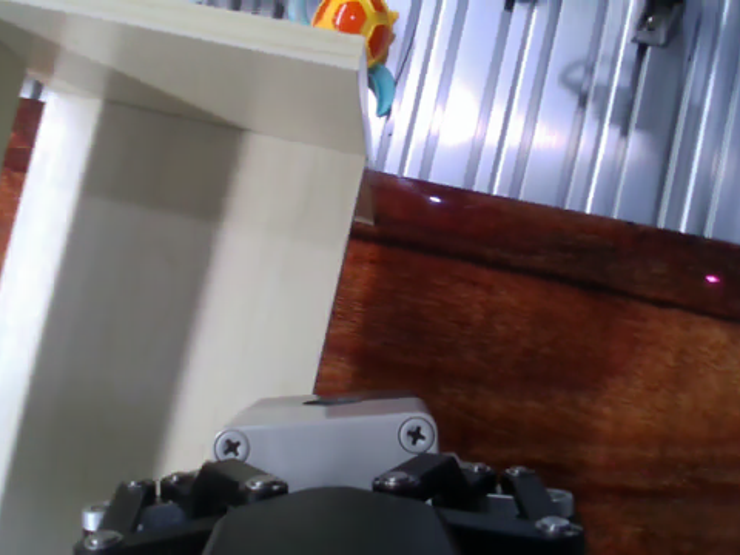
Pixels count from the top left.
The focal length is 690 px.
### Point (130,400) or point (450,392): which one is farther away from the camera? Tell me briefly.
Point (450,392) is deeper.

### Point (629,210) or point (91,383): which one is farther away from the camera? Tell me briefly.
Point (629,210) is deeper.

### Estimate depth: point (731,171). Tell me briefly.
Roughly 587mm from the viewpoint.

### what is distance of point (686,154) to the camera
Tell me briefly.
587mm.

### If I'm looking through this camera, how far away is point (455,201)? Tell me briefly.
567mm or so.

